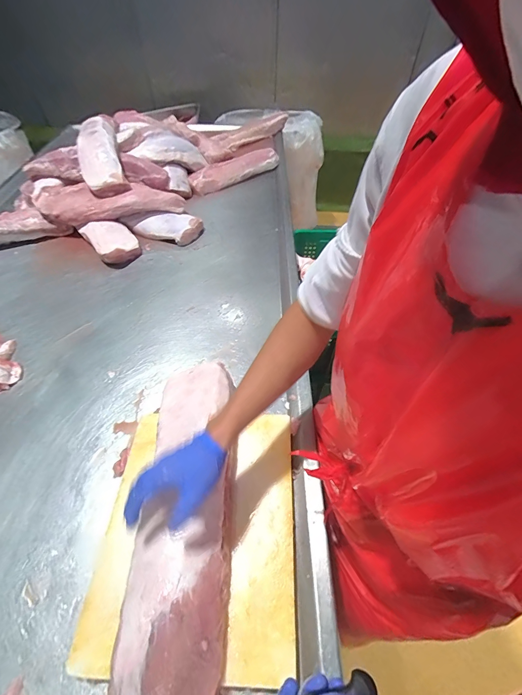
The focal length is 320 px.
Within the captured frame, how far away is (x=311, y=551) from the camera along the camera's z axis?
0.500m

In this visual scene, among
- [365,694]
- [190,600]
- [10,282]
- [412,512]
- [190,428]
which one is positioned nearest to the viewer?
[412,512]

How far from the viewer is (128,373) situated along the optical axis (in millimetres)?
759

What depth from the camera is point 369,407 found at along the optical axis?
0.312 meters

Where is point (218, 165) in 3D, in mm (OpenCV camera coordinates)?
(-194, -837, 1479)

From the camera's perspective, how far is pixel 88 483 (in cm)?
59.7

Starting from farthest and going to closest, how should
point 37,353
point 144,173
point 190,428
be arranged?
1. point 144,173
2. point 37,353
3. point 190,428

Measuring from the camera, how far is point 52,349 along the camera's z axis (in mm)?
807

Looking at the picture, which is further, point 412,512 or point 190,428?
point 190,428

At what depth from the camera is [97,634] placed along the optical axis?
0.443m

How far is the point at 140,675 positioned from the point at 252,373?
37.8 cm

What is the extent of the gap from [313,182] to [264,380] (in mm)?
2239

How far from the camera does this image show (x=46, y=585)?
505 mm

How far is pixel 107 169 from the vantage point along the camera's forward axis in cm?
110.9

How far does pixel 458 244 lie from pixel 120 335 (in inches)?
31.71

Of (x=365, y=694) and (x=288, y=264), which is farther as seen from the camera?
(x=288, y=264)

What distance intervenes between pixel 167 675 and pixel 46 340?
75.6 centimetres

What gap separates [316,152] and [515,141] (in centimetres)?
234.1

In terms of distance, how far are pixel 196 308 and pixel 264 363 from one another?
0.485 metres

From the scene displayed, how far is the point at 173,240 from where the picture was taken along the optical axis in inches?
43.57

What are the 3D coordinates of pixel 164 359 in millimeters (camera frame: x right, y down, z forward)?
(-233, 29, 777)

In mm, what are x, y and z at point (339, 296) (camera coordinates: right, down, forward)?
(98, -64, 402)

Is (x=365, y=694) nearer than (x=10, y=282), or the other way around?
(x=365, y=694)
